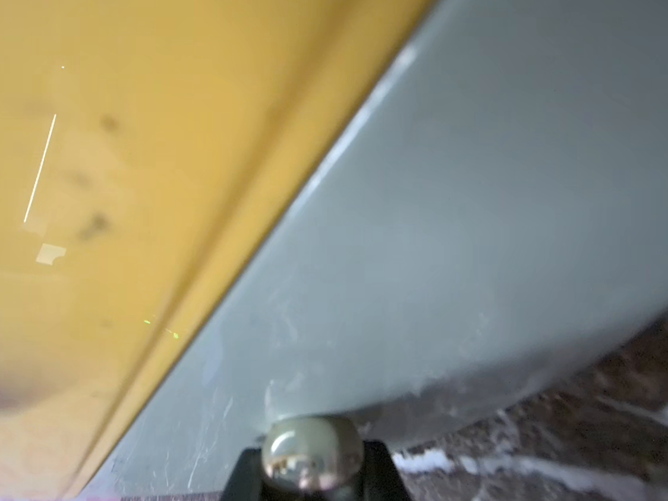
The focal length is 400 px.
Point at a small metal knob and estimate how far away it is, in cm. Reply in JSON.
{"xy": [314, 447], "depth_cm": 8.2}
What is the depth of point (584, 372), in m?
0.099
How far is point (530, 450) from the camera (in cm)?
10.5
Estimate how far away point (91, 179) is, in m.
0.042
